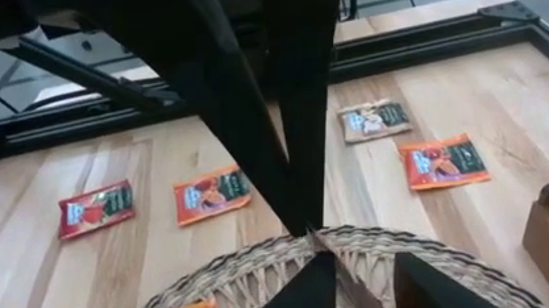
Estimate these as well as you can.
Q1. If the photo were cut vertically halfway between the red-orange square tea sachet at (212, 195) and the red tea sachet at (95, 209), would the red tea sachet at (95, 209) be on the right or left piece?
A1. left

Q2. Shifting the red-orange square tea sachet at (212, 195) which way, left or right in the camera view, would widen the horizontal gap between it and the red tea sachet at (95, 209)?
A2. right

